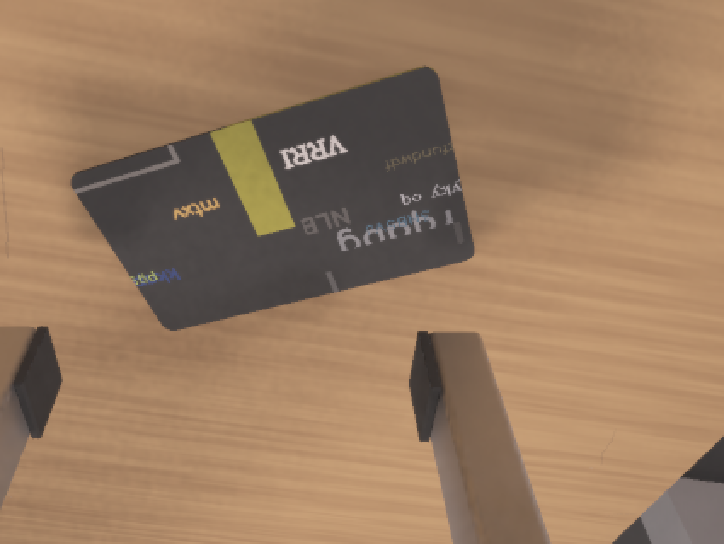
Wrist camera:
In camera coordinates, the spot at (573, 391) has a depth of 207 mm.
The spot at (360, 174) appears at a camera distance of 149 mm.
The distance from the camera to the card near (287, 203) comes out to 153 mm.
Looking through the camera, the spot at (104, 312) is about 173 mm away.
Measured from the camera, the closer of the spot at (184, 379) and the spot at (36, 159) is the spot at (36, 159).
